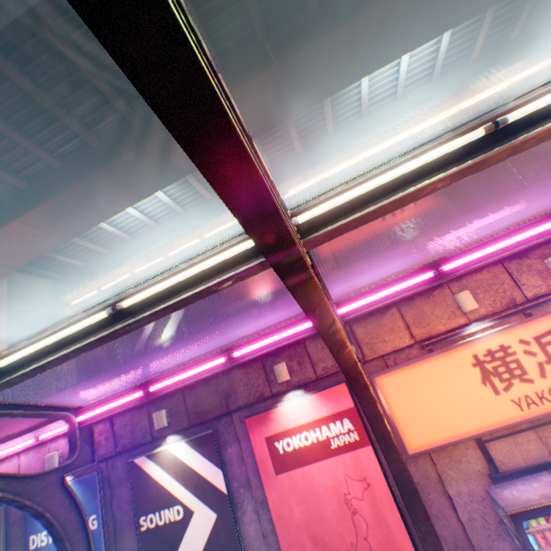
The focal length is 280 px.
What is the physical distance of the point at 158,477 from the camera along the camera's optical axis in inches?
277

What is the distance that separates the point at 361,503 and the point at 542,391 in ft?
13.6

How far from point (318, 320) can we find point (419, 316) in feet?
14.0

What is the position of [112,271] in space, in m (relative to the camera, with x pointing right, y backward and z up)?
(-9.38, -15.84, 0.22)

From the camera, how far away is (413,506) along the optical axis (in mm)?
4398

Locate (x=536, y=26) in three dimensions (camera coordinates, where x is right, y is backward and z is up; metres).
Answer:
(11.19, -11.80, 10.67)

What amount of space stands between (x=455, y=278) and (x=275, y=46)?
9.00 m

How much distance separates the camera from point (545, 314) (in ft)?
18.0

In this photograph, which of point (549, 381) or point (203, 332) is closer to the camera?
point (549, 381)

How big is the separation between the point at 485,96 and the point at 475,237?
37.4ft

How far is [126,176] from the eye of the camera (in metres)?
10.5

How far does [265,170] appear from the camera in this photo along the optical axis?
101 inches

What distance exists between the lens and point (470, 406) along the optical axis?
545cm

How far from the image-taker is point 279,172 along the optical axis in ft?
46.5

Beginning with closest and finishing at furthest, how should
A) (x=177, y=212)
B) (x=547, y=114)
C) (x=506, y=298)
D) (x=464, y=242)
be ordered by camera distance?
(x=547, y=114) → (x=506, y=298) → (x=464, y=242) → (x=177, y=212)

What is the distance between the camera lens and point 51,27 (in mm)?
7336

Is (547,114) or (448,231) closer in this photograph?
(547,114)

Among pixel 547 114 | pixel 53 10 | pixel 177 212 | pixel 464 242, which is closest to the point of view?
pixel 547 114

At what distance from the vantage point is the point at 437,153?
2.88 m

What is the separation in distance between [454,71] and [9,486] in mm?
20570

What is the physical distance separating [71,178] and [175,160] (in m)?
3.87

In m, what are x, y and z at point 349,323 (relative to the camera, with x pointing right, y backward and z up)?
(1.82, -6.75, -1.17)

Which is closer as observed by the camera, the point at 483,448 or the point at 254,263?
the point at 254,263
